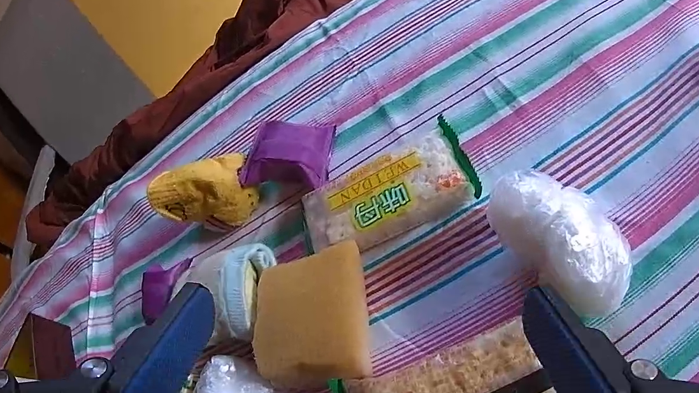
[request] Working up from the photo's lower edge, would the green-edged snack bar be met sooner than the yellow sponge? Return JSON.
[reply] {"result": "no"}
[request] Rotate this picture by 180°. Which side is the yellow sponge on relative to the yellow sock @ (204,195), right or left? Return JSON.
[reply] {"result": "left"}
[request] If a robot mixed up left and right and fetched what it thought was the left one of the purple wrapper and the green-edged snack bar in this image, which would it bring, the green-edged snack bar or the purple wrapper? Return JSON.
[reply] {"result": "the green-edged snack bar"}
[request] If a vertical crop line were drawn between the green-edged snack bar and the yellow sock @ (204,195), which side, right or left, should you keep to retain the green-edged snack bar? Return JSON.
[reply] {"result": "right"}
